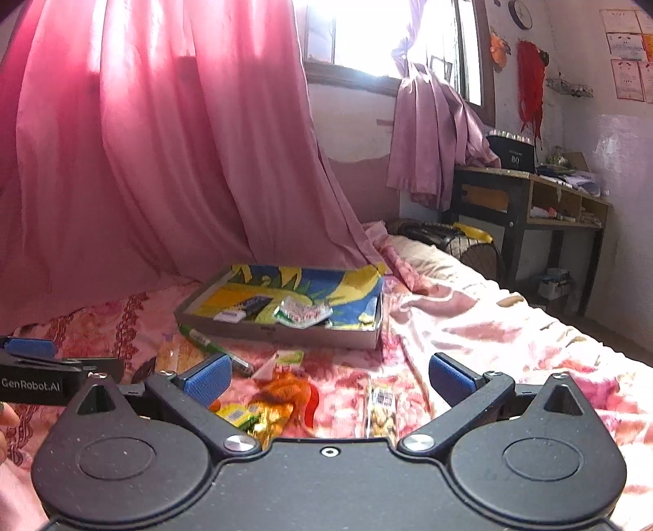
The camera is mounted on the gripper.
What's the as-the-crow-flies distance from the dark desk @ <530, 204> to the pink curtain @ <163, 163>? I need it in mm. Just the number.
1027
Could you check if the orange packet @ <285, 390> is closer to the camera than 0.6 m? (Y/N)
Y
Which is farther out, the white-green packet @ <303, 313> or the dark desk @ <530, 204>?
dark desk
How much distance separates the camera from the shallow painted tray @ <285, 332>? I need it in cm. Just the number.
46
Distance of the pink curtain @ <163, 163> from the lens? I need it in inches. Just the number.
24
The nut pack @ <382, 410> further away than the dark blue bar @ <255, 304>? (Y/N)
N
